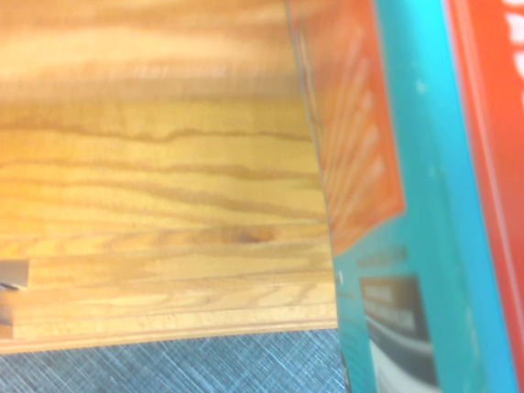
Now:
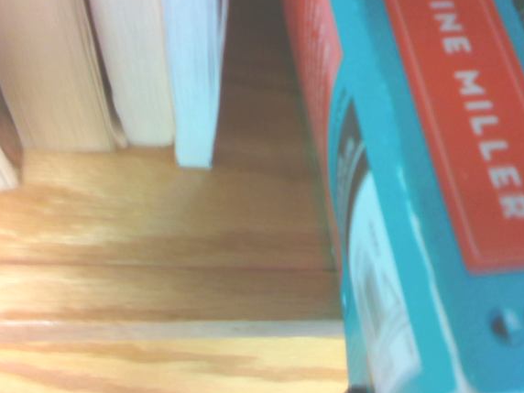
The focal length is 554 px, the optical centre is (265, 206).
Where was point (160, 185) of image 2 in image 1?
out of view
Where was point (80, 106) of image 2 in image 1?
out of view
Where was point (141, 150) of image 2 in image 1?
out of view
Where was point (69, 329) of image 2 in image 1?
[138, 83]
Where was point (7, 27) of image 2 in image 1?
out of view
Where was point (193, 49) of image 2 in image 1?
out of view
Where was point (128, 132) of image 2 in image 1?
out of view
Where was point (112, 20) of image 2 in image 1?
out of view
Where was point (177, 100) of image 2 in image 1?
out of view
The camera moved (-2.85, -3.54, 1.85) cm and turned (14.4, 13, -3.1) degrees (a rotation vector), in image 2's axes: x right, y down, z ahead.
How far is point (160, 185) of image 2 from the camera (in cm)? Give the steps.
In image 1: out of view, so can't triangulate
Estimated depth: about 19.7 cm
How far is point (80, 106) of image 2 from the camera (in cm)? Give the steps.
In image 1: out of view, so can't triangulate
Estimated depth: about 17.3 cm
